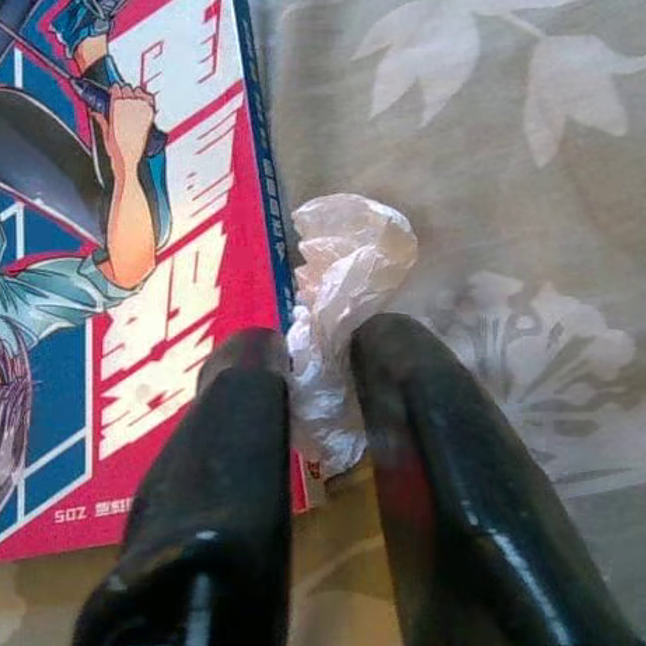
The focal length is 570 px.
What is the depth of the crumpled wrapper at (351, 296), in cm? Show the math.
Actual span ≈ 6.4 cm
Opposite edges: (342, 472), (357, 195)
Apparent span = √((357 - 342)² + (472 - 195)²) = 277 px
Distance from the camera = focal length · actual span / apparent span = 570 · 6.4 / 277 = 13.2 cm
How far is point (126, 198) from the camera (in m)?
0.15
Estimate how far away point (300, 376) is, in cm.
12.3
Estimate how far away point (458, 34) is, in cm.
14.6
